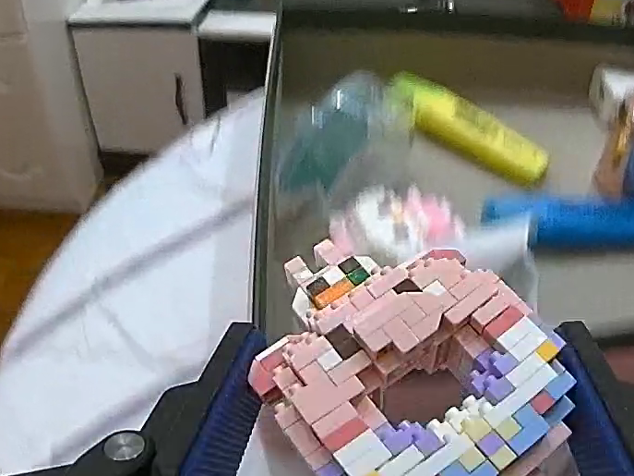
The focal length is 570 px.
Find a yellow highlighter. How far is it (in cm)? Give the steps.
Pixel: (469, 130)
Edges: (389, 84), (544, 173)
Apparent span = √((544 - 389)² + (173 - 84)²) = 179 px
Actual span ≈ 10.0 cm
Depth = focal length · actual span / apparent span = 570 · 10.0 / 179 = 31.8 cm
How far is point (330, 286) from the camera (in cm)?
11.9
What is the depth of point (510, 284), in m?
0.188
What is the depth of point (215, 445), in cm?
8.3
